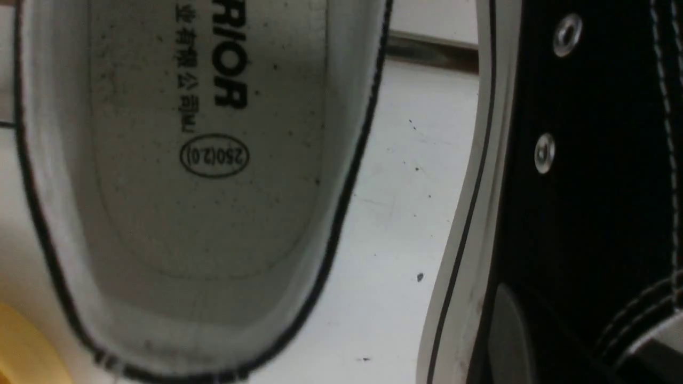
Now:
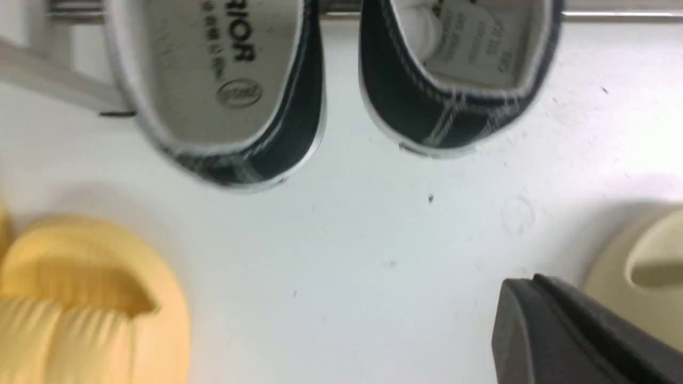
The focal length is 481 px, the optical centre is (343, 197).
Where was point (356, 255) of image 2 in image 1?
[314, 337]
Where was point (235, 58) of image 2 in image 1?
[215, 101]
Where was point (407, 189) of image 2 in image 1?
[386, 260]
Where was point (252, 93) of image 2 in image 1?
[234, 158]
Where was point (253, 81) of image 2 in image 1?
[238, 141]
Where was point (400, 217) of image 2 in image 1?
[373, 294]
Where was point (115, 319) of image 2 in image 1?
out of view
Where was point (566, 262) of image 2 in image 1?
hidden
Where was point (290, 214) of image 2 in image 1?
hidden
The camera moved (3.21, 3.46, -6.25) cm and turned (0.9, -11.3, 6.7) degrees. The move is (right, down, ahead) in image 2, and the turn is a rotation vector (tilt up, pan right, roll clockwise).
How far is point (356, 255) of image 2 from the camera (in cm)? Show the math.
In image 1: (314, 337)
Lens distortion: small
With the camera's turn undone = (314, 337) rotated by (-0.9, 11.3, -6.7) degrees = (427, 344)
Parallax in y = 344 - 255 = 89 px
Pixels from centre = 344 - 197 = 147 px
Depth = (focal length * move down - pixels from centre * move ahead) / parallax = (481 * 3.46 - 147 * (-6.25)) / 89 = (1664.26 - (-918.75)) / 89 = 2583.01 / 89 = 29.0 cm
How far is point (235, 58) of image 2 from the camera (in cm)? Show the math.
In image 1: (215, 101)
Lens distortion: small
With the camera's turn undone = (215, 101) rotated by (-0.9, 11.3, -6.7) degrees = (303, 122)
Parallax in x = 303 - 235 = 68 px
Pixels from centre = 303 - 343 = -40 px
Depth = (focal length * move right - pixels from centre * move ahead) / parallax = (481 * 3.21 - (-40) * (-6.25)) / 68 = (1544.01 - 250) / 68 = 1294.01 / 68 = 19.0 cm
